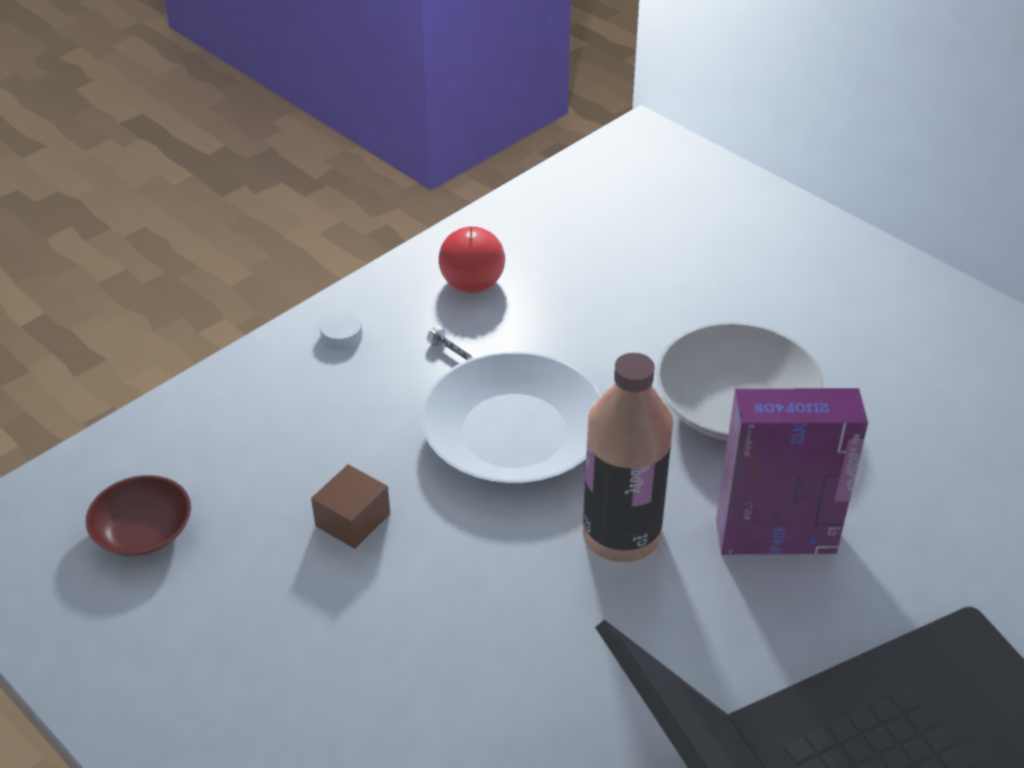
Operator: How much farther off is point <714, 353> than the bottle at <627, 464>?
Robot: About 240mm
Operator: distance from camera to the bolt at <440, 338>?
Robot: About 1353mm
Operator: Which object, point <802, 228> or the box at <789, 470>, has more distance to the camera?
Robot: Point <802, 228>
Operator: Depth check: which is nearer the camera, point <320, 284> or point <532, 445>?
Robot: Point <532, 445>
